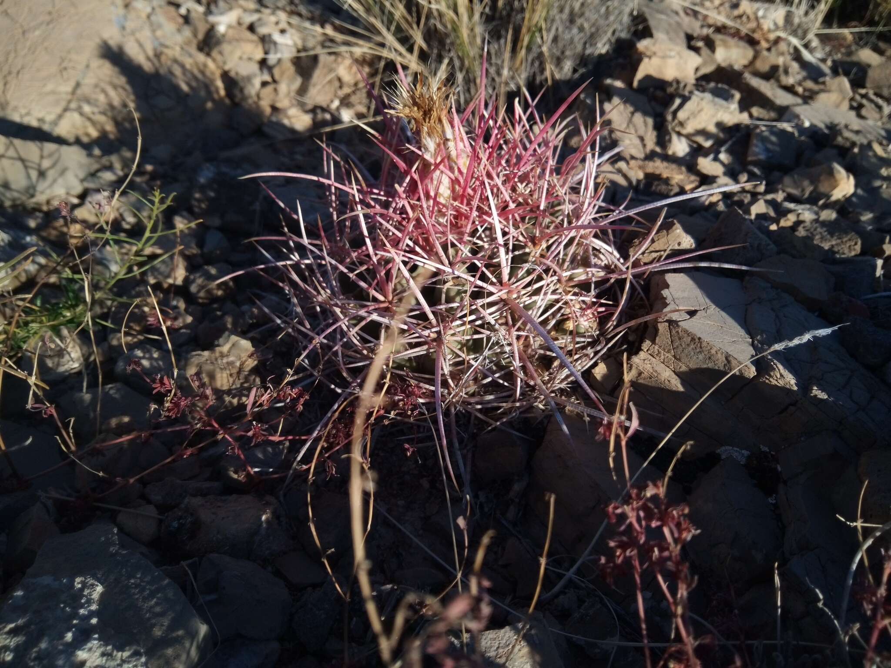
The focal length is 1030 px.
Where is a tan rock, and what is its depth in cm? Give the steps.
Position in the image: (704, 117)
Opposite edges: (669, 119), (748, 114)
Apparent size = sqrt((748 - 669)^2 + (119 - 114)^2) = 79 px
Actual size ≈ 5.0 cm
Depth = focal length * actual size / apparent size = 1030 * 5.0 / 79 = 65.2 cm
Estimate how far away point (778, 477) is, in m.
0.47
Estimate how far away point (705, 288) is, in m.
0.52
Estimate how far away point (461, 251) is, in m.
0.50
